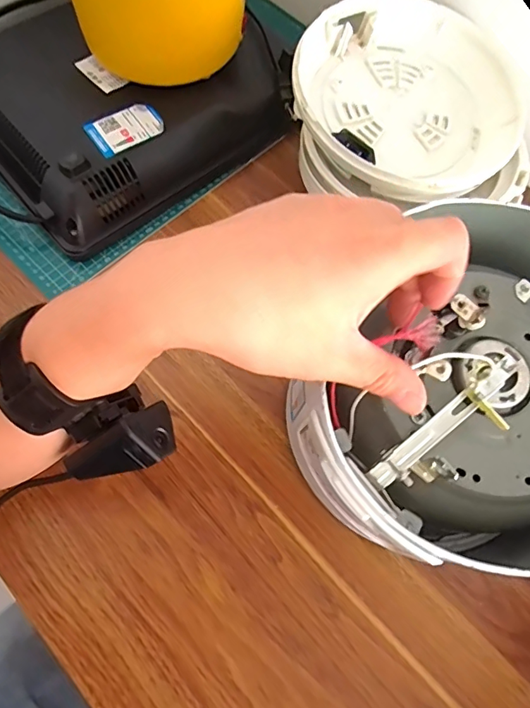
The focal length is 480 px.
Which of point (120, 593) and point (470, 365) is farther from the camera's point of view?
point (120, 593)

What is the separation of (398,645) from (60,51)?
2.061 ft

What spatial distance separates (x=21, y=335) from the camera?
231mm

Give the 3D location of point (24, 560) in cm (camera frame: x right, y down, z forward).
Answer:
(-17.8, 15.2, 34.4)

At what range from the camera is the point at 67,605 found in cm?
33.1

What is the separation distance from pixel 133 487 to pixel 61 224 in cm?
25.1

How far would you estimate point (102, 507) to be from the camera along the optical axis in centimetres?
35.6

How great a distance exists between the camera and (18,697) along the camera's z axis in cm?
37.9

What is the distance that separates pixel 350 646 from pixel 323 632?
2.1 cm

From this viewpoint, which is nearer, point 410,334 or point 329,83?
point 410,334

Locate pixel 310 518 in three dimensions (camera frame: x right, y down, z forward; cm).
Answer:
(3.5, 12.7, 37.0)

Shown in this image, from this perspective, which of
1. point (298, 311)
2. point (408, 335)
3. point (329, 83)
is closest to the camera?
point (298, 311)

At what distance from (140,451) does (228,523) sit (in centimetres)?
14.2

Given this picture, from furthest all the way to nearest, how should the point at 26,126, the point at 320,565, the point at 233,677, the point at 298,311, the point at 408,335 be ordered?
the point at 26,126
the point at 320,565
the point at 233,677
the point at 408,335
the point at 298,311

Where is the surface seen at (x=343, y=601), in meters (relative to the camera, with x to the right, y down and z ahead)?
(0.057, 0.180, 0.350)

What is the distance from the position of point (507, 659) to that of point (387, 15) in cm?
54.9

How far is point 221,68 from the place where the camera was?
18.58 inches

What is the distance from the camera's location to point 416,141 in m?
0.433

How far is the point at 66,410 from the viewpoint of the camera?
0.239 meters

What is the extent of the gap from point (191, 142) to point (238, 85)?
0.081m

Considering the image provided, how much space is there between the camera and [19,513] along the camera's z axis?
35.4cm

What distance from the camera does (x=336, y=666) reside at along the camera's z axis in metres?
0.334

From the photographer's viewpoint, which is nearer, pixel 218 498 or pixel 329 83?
pixel 218 498
